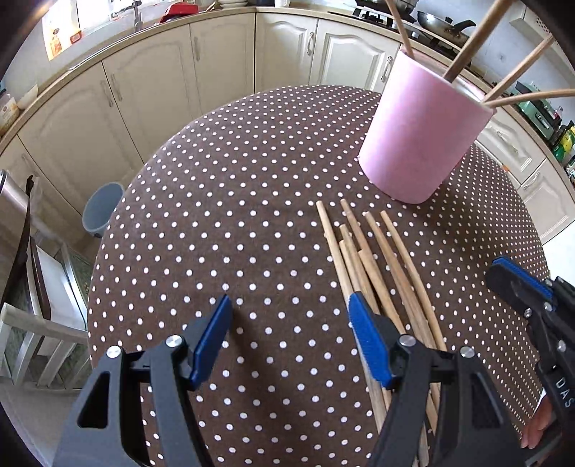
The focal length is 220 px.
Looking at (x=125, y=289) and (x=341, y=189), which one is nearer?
(x=125, y=289)

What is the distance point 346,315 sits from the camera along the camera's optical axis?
14.5 cm

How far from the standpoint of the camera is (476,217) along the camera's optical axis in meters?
0.205

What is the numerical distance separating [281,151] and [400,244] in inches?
5.64

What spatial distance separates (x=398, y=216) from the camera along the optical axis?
7.39 inches

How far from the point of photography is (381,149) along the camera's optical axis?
0.172 meters

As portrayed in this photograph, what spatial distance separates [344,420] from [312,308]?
87 mm

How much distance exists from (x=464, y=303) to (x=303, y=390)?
0.163 metres

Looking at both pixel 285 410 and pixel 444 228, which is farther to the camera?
pixel 444 228

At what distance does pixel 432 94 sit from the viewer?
9.9 cm

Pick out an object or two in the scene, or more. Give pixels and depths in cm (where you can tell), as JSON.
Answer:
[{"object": "grey bin", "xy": [102, 208], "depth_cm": 79.8}, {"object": "pink cylindrical holder", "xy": [420, 136], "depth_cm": 13.2}, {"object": "chair", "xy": [32, 287]}, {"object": "polka-dot table", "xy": [223, 230], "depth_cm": 16.6}]

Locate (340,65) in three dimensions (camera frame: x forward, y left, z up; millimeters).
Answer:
(850, -262, 903)

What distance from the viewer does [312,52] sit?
87.0 centimetres

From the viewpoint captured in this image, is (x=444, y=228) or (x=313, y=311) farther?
(x=444, y=228)

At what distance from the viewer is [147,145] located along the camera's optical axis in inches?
37.64

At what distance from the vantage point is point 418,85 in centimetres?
10.4

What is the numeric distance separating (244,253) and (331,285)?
0.067 meters

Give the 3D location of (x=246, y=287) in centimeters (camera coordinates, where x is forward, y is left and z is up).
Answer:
(14.9, 2.9, -3.2)
